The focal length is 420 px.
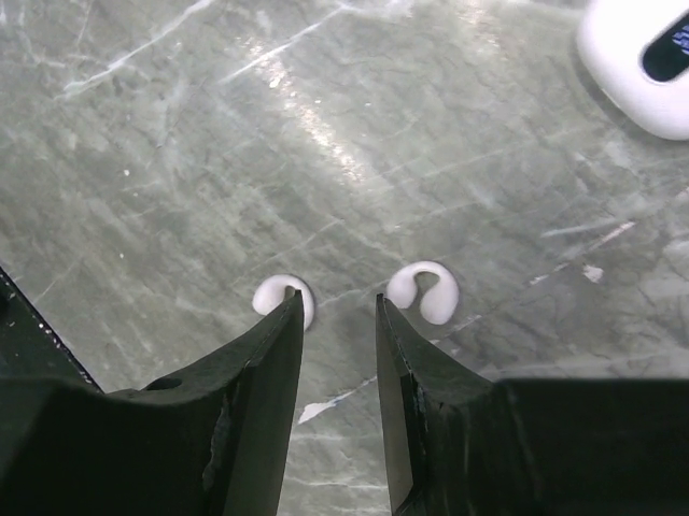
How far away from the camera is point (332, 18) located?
0.157 m

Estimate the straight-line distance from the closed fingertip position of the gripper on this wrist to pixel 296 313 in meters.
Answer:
0.016

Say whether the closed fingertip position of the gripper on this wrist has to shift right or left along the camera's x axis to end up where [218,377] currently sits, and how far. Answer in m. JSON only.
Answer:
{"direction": "left", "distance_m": 0.020}

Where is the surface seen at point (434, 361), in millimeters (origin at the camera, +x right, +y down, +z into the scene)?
(17, 22, 89)

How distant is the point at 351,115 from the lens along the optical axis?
0.165 m

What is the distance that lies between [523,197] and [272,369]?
109 millimetres

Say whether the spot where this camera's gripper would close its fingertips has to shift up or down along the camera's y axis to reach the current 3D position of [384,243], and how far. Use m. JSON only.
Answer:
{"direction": "up", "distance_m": 0.024}

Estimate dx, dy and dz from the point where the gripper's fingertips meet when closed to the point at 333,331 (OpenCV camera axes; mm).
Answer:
(-3, 16, 44)

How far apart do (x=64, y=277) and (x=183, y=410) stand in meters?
0.234

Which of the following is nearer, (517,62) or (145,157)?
(517,62)

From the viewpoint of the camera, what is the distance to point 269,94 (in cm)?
17.2

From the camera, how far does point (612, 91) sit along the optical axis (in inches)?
4.93

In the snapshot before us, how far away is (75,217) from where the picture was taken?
0.727 feet

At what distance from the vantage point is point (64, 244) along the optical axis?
0.230 metres

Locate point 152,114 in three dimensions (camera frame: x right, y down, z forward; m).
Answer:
(-0.091, -0.064, 0.191)

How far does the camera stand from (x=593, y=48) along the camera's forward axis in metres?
0.122

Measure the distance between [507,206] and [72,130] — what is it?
0.207 meters

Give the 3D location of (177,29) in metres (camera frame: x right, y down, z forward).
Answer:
(-0.074, -0.095, 0.176)

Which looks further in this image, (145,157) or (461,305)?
(145,157)

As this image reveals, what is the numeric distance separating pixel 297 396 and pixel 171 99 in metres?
0.150

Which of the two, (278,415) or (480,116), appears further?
(480,116)

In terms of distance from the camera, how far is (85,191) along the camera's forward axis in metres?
0.215

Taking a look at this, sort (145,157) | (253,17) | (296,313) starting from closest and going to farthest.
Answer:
(296,313)
(253,17)
(145,157)

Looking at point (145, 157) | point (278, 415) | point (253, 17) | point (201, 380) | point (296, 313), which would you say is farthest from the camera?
point (145, 157)

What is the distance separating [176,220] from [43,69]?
0.097 metres

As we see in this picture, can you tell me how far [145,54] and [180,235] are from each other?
82 millimetres

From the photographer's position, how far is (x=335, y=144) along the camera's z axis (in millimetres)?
170
